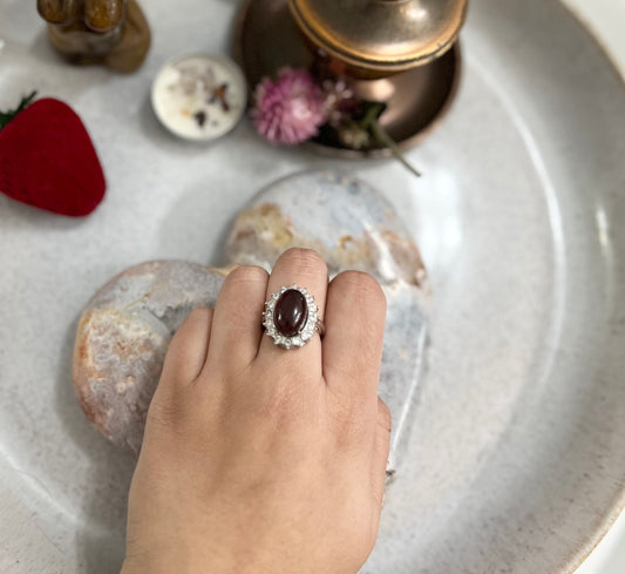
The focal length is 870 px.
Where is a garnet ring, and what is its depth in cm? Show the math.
Pixel: (292, 317)
Opposite edges: (284, 287), (298, 346)
Size in the image = √((298 - 284)² + (346 - 287)²) = 61 px
True size ≈ 1.9 cm
Distance = focal length × true size / size in the image = 870 × 1.9 / 61 = 27.1 cm
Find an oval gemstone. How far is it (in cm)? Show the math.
Pixel: (290, 312)
Opposite edges: (286, 336), (294, 289)
Size in the image = √((294 - 286)² + (336 - 289)²) = 48 px
True size ≈ 1.4 cm
Distance = focal length × true size / size in the image = 870 × 1.4 / 48 = 25.4 cm
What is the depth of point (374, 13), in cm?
30.2
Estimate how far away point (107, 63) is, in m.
0.359
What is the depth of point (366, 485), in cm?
26.9
